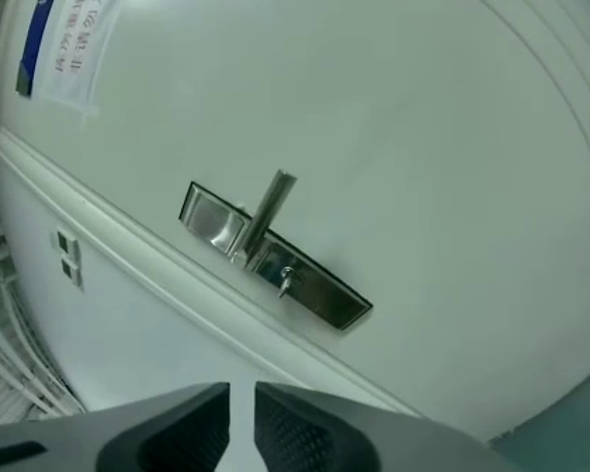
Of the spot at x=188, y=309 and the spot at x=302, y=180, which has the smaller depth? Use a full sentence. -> Of the spot at x=188, y=309 and the spot at x=302, y=180, the camera is closer to the spot at x=302, y=180.
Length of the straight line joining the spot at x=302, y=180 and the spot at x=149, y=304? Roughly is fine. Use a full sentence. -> The 3D distance between the spot at x=302, y=180 and the spot at x=149, y=304 comes to 42 centimeters.
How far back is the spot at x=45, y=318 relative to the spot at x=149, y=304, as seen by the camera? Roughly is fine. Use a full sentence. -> Depth-wise, the spot at x=45, y=318 exceeds the spot at x=149, y=304 by 24 centimeters.
